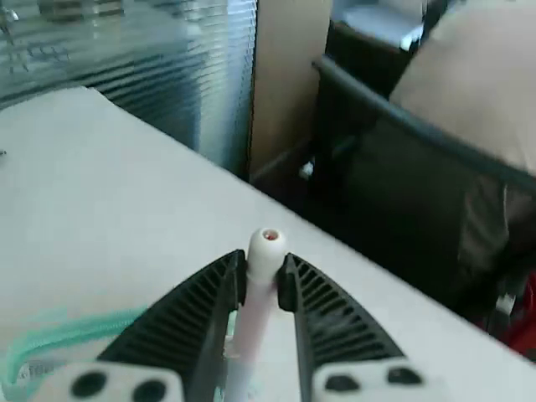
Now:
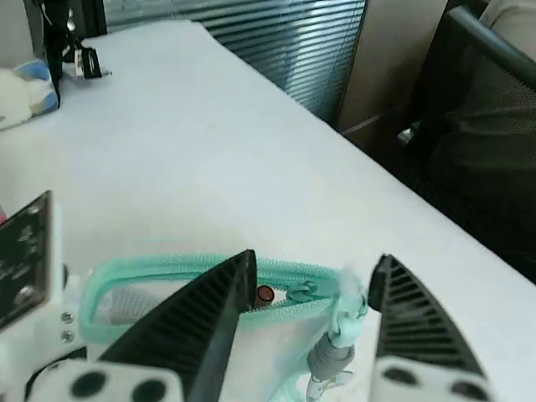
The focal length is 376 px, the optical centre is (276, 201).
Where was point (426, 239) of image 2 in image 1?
[328, 263]
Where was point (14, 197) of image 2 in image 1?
out of view
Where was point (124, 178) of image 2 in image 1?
[25, 256]
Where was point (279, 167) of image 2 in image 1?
[187, 219]
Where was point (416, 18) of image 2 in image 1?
[302, 63]
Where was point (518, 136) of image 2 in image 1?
[392, 161]
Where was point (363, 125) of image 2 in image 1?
[273, 161]
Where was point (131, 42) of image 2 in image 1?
[21, 116]
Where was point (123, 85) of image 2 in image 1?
[16, 160]
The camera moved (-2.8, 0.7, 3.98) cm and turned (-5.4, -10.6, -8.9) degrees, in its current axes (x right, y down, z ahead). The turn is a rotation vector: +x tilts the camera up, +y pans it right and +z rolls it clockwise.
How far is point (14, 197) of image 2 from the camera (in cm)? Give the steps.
Same point in image 1: out of view, so can't triangulate
Depth by eye ≈ 39.6 cm
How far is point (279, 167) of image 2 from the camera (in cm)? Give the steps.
Same point in image 1: (187, 219)
Lens distortion: small
With the camera's turn undone = (187, 219) rotated by (5.4, 10.6, 8.9) degrees = (259, 175)
Parallax in x = 259 − 279 = -20 px
Pixels from centre = 259 − 276 = -17 px
Depth = (focal length × move right − pixels from centre × move ahead) ÷ parallax = (376 × (-2.8) − (-17) × 3.98) ÷ (-20) = (-1052.8 − (-67.66)) ÷ (-20) = -985.14 ÷ (-20) = 49.3 cm
